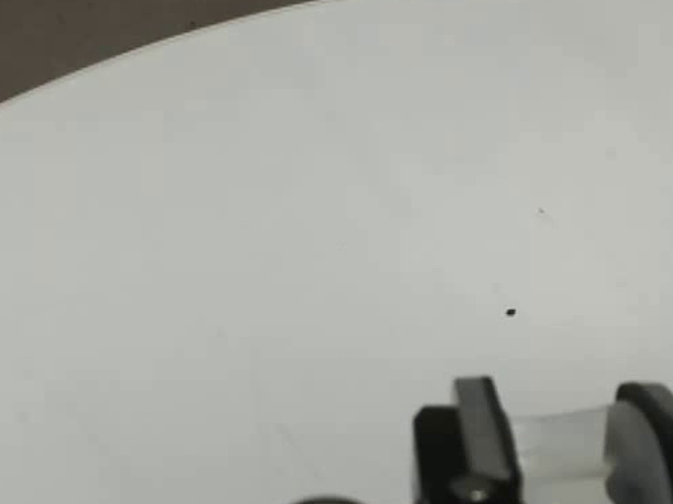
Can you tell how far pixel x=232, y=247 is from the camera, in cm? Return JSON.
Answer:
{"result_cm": 34.2}
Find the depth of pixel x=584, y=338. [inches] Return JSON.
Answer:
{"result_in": 12.7}
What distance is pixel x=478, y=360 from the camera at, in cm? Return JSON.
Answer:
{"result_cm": 32.3}
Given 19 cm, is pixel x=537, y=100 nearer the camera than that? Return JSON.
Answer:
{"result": false}
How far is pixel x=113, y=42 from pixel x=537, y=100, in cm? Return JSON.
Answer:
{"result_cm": 92.9}
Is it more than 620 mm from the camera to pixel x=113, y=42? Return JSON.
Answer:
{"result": true}
